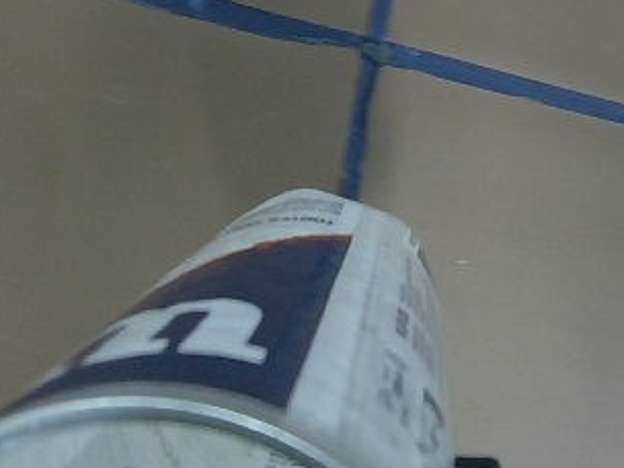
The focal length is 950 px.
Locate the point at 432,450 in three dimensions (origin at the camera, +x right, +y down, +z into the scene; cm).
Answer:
(1.9, 3.4, 15.3)

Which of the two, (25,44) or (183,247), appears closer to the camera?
(25,44)

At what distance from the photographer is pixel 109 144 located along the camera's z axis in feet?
1.149

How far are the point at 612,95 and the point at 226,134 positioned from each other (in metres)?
0.203

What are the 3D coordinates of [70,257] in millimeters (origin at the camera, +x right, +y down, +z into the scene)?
(-87, 8, 350)

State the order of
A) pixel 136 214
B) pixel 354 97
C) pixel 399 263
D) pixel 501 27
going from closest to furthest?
pixel 399 263 → pixel 136 214 → pixel 354 97 → pixel 501 27

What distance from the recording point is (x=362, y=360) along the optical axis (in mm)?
165

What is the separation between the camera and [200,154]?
366 mm

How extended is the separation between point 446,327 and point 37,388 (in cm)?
29.9

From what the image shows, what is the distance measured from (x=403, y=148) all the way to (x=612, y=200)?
0.127 metres

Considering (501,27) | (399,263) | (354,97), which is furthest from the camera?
(501,27)

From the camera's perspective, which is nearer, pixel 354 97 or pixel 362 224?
pixel 362 224

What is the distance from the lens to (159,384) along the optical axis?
0.143m

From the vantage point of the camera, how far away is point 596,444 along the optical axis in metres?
0.482

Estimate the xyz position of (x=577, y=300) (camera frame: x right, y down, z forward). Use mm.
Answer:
(131, 33, 464)

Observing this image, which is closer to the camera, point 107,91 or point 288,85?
point 107,91

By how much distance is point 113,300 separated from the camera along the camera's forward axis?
1.181 ft

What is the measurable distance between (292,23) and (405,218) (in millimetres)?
98

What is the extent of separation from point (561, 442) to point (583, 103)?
168 millimetres

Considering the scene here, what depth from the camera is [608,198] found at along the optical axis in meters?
0.465

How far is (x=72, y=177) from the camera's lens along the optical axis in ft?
1.137

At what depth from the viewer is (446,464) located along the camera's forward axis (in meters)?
0.155

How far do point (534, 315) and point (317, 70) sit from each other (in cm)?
16.4
